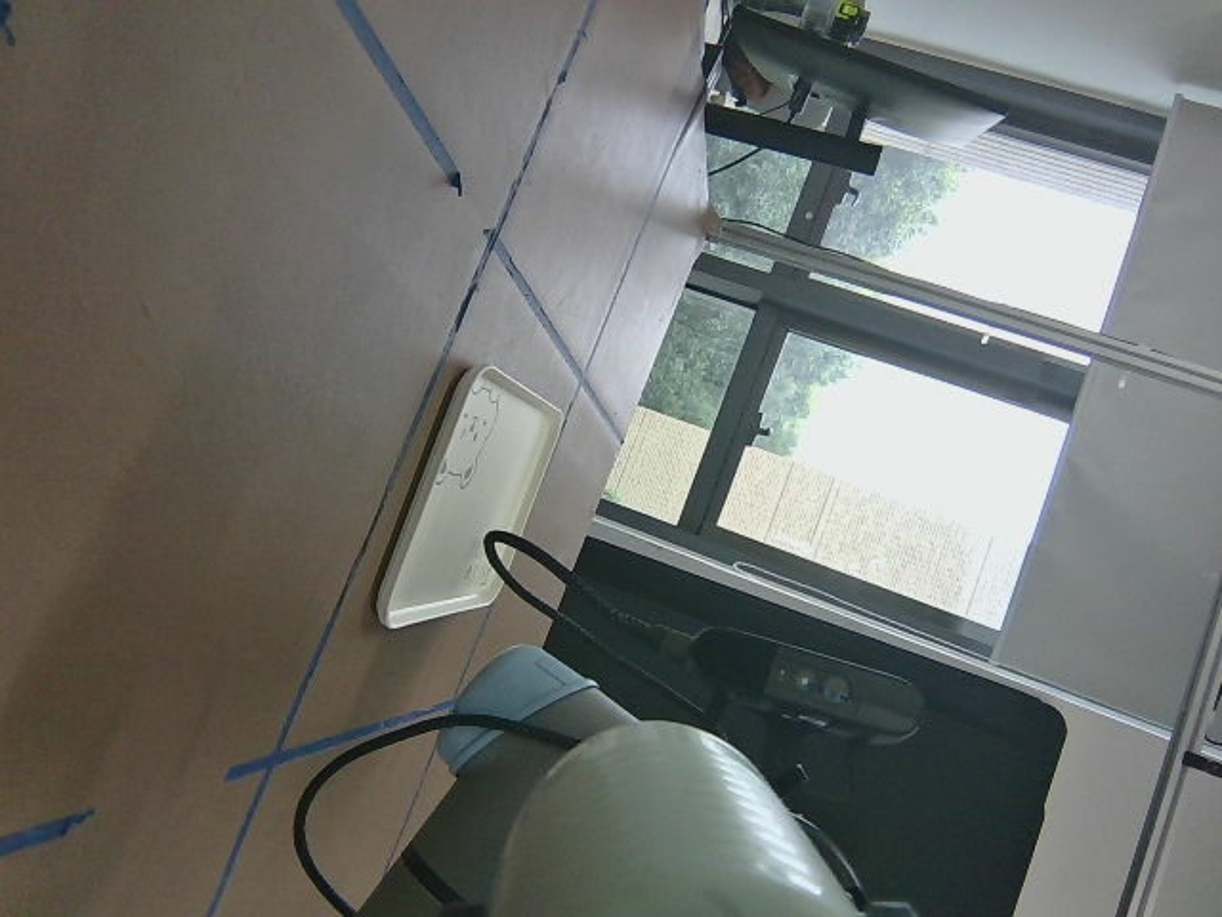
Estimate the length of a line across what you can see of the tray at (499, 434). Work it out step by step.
True span ≈ 22.3 cm
Opposite edges: (428, 617), (518, 382)
Span in pixels = √((518 − 428)² + (617 − 382)²) = 252 px
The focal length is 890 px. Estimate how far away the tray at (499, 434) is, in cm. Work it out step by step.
Depth = focal length × true span ÷ span in pixels = 890 × 22.3 ÷ 252 = 78.8 cm
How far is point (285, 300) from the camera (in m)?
0.435
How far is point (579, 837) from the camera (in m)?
0.187
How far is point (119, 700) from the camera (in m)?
0.417
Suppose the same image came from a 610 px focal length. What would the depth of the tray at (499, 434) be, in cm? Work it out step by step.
Depth = focal length × true span ÷ span in pixels = 610 × 22.3 ÷ 252 = 54.0 cm
